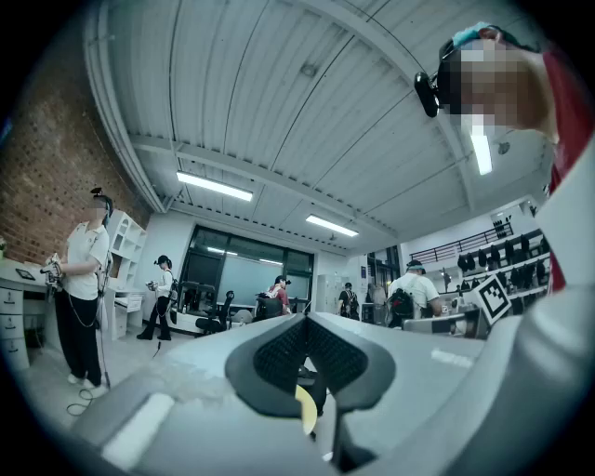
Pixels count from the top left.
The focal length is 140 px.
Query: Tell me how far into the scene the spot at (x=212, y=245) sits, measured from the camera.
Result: about 10.7 ft
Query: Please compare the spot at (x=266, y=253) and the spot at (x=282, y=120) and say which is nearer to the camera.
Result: the spot at (x=282, y=120)
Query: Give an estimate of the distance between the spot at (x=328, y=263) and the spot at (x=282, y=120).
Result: about 12.6 ft
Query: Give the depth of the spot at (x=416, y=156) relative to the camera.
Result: about 4.4 ft
